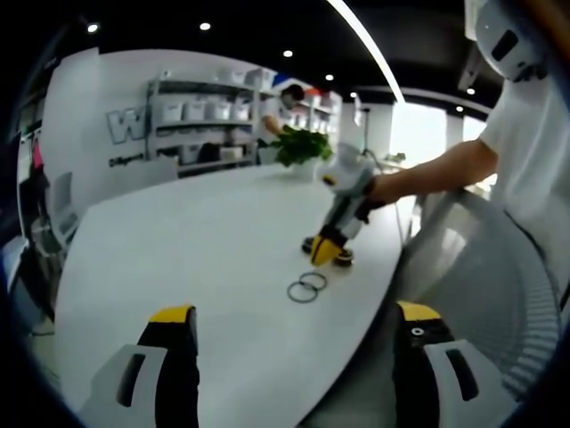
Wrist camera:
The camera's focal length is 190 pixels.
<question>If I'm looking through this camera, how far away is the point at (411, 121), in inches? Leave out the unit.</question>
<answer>157.5</answer>
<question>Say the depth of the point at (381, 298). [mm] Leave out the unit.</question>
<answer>252</answer>
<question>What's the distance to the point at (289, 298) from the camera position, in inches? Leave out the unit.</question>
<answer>10.1</answer>
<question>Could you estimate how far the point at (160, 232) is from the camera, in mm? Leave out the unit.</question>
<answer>407</answer>
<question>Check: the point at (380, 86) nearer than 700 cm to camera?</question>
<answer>Yep</answer>
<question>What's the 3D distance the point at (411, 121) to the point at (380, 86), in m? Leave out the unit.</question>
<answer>1.383</answer>
